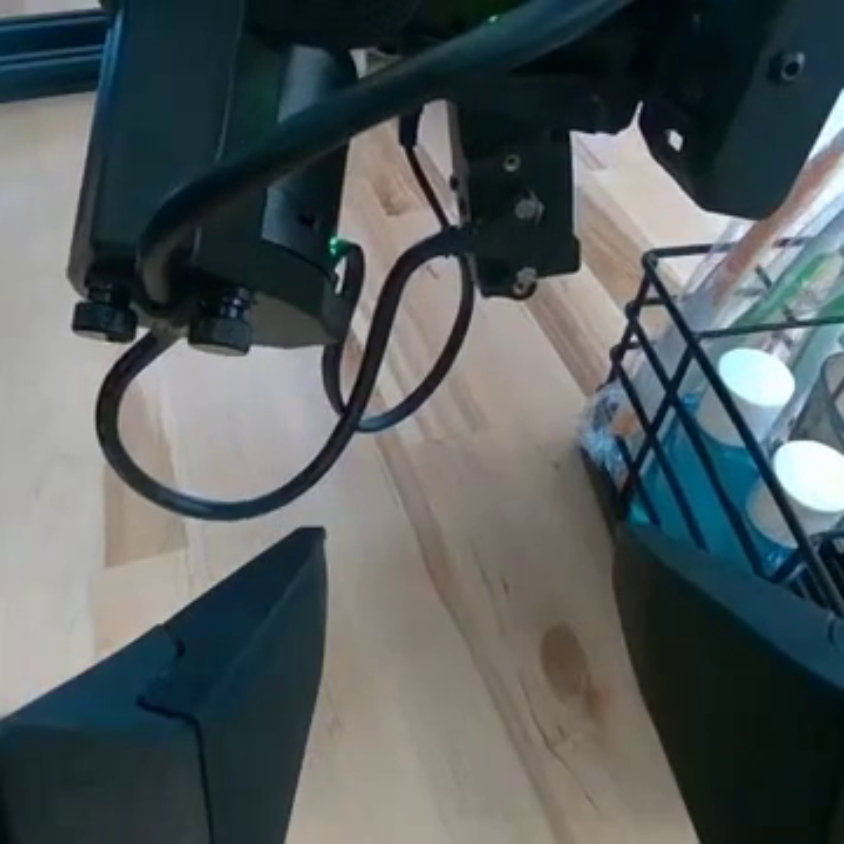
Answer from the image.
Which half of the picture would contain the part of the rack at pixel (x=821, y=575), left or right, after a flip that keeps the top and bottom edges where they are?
left
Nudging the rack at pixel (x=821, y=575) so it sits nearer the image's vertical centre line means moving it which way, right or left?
left
